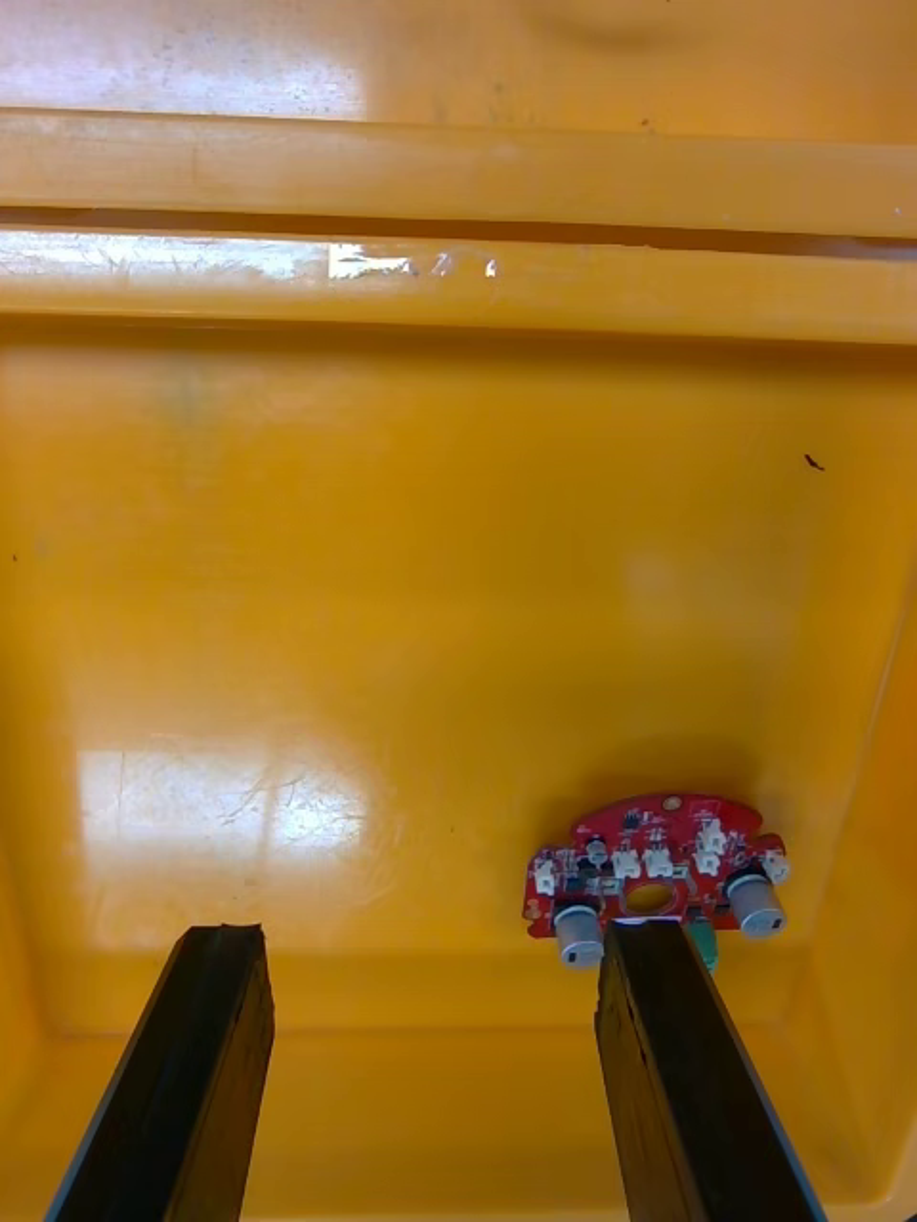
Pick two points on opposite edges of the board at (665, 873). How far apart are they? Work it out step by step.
True span ≈ 9.3 cm
Edges: (525, 898), (786, 852)
Span in pixels = sqrt((786 - 525)^2 + (898 - 852)^2) = 265 px
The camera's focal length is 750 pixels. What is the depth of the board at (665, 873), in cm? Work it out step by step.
Distance from the camera = focal length * true span / span in pixels = 750 * 9.3 / 265 = 26.3 cm
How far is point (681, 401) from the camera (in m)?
0.212
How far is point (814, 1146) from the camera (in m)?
0.272
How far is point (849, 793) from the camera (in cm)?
26.6
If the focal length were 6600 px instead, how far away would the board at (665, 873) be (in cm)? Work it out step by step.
Distance from the camera = focal length * true span / span in pixels = 6600 * 9.3 / 265 = 231.6 cm
